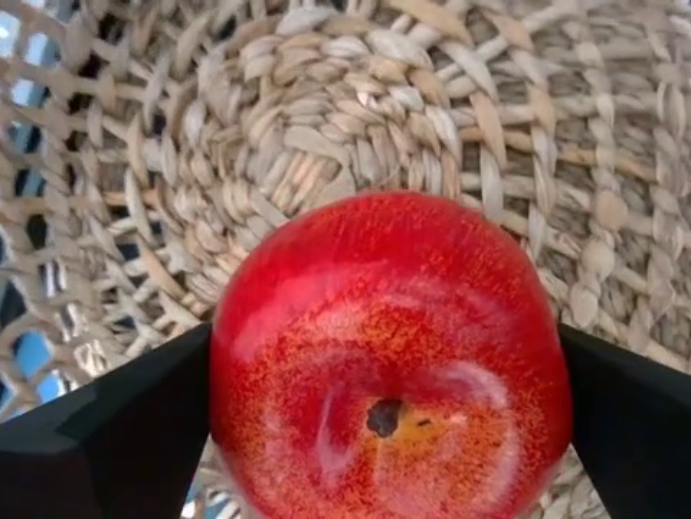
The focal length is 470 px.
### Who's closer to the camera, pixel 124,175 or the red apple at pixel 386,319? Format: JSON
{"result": "red apple at pixel 386,319"}

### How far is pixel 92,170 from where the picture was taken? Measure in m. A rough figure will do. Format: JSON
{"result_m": 0.19}

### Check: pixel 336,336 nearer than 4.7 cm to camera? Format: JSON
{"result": false}

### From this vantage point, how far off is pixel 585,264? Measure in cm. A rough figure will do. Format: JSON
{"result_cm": 15}

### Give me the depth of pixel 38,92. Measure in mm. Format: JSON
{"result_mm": 176}

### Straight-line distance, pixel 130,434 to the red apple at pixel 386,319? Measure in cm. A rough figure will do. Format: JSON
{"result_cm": 4}

